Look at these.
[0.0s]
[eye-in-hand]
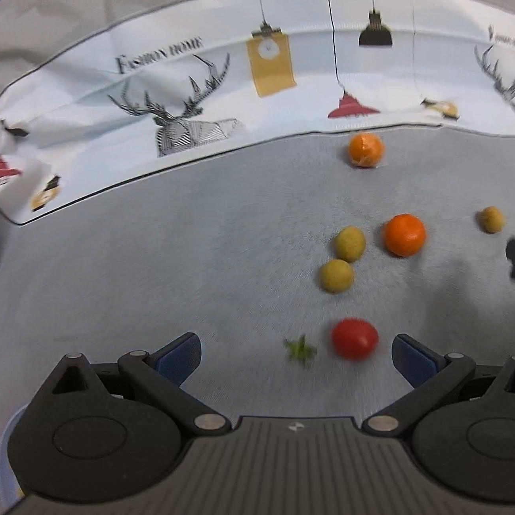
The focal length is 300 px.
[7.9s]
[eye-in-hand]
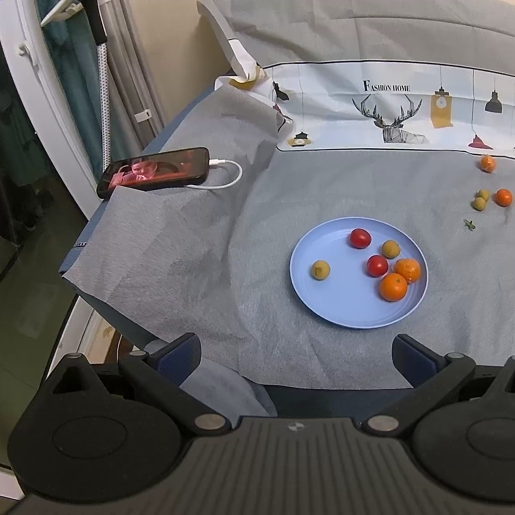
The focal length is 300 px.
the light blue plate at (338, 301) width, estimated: 200 mm
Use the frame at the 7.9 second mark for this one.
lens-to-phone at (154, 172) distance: 354 mm
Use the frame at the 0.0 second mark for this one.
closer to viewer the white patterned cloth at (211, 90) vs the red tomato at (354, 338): The red tomato
